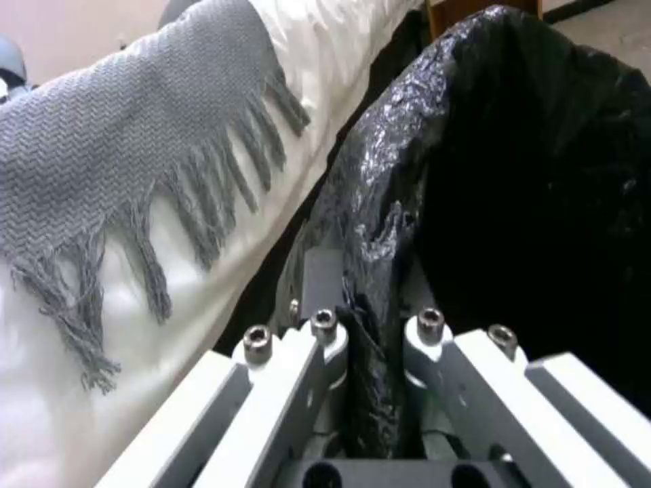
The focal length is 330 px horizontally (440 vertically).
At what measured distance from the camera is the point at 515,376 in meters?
0.070

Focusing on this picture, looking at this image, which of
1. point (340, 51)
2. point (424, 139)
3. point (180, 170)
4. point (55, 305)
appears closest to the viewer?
point (424, 139)

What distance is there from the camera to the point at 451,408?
8.2 centimetres

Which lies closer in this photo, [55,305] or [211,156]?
[55,305]

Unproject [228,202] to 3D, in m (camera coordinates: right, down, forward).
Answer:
(-0.121, -0.038, 0.418)

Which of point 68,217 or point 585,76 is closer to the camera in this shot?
point 585,76

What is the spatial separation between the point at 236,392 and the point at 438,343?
0.053 meters

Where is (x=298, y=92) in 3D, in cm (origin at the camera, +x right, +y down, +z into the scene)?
(-4.7, -20.6, 60.0)

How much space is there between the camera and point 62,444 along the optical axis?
0.835 ft

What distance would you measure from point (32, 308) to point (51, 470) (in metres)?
0.094

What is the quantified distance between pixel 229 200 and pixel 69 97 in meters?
0.176

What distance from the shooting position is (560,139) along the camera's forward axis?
153 mm

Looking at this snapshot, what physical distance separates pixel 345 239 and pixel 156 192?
308 millimetres

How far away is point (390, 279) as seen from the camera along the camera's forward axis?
0.095m

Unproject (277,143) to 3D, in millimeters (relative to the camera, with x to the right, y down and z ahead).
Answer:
(-72, -113, 499)

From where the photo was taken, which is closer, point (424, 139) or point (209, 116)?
point (424, 139)

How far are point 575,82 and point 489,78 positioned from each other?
46mm

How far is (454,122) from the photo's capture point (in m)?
0.130

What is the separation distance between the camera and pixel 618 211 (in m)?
0.157

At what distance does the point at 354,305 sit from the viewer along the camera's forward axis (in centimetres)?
9.8

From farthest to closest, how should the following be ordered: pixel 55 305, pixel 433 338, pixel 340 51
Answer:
pixel 340 51, pixel 55 305, pixel 433 338

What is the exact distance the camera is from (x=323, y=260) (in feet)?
0.363

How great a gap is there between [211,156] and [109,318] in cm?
18.6
